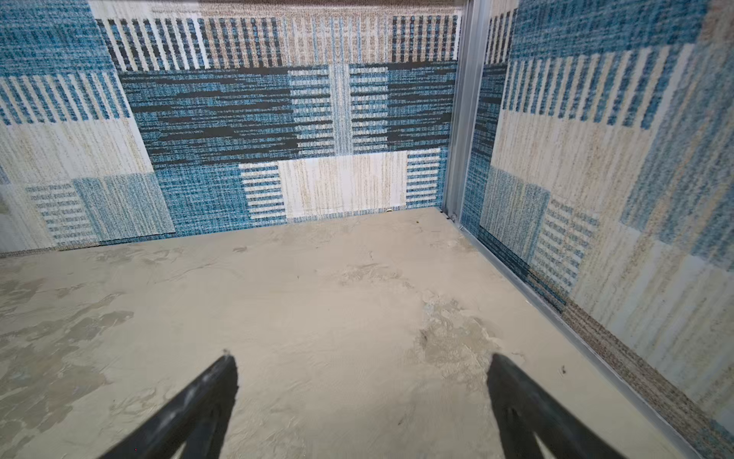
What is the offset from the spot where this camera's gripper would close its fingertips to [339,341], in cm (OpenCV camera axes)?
(-2.3, 6.2, 17.5)

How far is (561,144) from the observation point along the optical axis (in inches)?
12.36

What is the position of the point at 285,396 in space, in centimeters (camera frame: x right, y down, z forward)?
(-6.7, 13.8, 22.3)

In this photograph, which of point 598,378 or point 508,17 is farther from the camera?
point 508,17

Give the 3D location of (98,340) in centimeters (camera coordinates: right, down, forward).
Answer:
(-28.6, 11.5, 27.8)

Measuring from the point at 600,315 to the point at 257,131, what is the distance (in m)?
0.548

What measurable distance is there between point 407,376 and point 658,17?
356mm

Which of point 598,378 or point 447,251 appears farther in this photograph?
point 447,251

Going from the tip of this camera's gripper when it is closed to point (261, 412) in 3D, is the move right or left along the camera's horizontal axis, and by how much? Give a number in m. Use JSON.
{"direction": "left", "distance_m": 0.083}

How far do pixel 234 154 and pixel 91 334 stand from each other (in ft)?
0.996

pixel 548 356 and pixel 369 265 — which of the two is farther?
pixel 369 265

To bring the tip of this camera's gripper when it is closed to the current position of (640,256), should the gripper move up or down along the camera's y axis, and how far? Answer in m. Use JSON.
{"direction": "up", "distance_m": 0.023}

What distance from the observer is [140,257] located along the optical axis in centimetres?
41.1

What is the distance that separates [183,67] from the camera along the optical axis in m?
0.402

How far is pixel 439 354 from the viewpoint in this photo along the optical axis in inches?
10.00

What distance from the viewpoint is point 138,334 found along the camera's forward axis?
0.284 metres

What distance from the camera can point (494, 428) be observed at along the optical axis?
19.9 cm

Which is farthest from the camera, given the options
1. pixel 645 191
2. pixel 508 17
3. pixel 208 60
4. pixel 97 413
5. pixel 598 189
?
pixel 208 60

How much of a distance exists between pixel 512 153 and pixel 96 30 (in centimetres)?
62.8

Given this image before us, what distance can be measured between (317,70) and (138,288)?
405 mm

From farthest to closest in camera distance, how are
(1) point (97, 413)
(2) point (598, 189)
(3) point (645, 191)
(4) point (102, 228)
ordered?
1. (4) point (102, 228)
2. (2) point (598, 189)
3. (3) point (645, 191)
4. (1) point (97, 413)

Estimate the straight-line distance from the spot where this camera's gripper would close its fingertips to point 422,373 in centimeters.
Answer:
17.1

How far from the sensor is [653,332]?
0.245 m

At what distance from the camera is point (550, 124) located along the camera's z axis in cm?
32.7

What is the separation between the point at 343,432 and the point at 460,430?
0.296 ft

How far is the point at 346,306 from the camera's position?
0.309m

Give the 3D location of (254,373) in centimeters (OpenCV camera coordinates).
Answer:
(-10.2, 12.9, 24.2)
